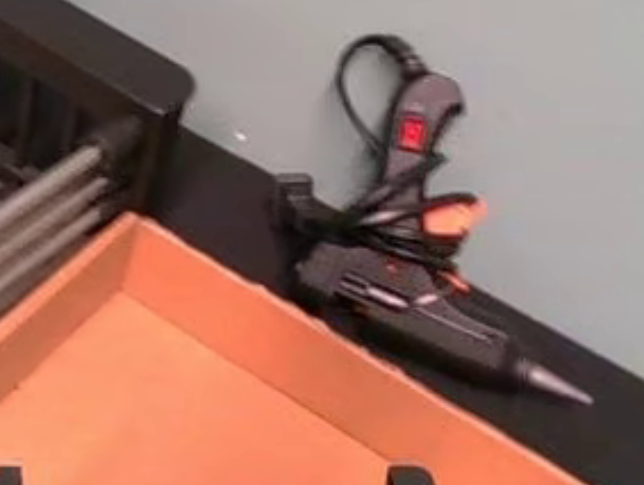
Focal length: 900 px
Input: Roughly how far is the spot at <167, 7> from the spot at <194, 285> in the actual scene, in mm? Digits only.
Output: 155
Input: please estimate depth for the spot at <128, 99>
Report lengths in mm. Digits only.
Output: 309
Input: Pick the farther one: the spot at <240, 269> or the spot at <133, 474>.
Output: spot at <240, 269>
